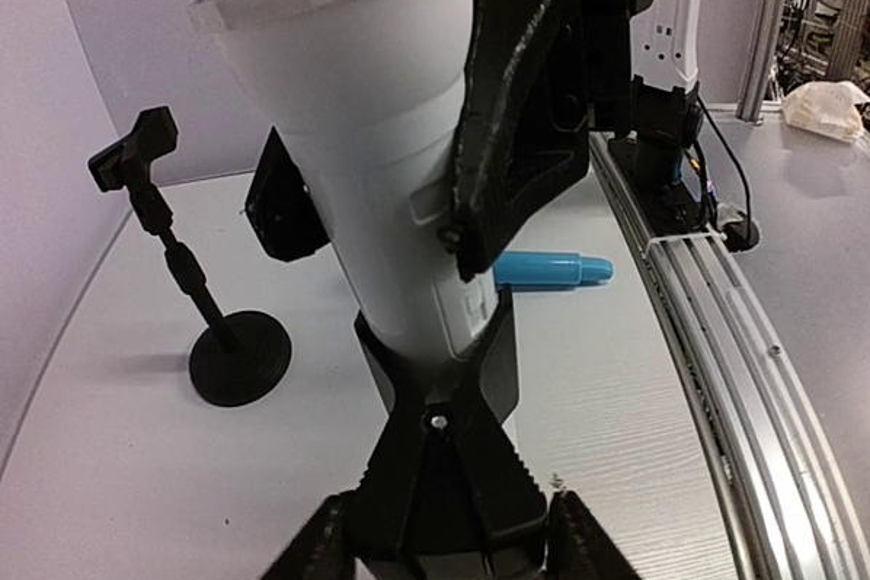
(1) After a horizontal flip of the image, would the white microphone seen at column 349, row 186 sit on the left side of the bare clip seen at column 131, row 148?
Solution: yes
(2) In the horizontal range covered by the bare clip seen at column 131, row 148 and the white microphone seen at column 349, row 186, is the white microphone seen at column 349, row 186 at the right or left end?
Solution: right
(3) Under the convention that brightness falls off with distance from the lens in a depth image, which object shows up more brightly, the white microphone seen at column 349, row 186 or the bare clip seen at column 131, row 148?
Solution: the white microphone
